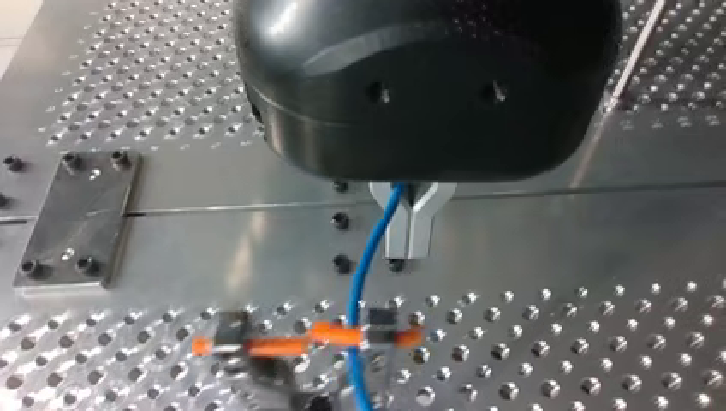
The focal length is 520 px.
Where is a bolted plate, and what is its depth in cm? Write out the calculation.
Pixel: (77, 220)
Edges: (40, 212), (124, 233)
Size in the image = √((124 - 40)² + (233 - 212)²) = 87 px
Physical size ≈ 5.4 cm
Depth = focal length · physical size / size in the image = 520 · 5.4 / 87 = 32.3 cm
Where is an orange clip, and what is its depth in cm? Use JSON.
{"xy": [283, 345], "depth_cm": 9.6}
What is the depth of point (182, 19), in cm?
43.6
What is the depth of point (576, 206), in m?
0.317
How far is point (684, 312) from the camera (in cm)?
27.5
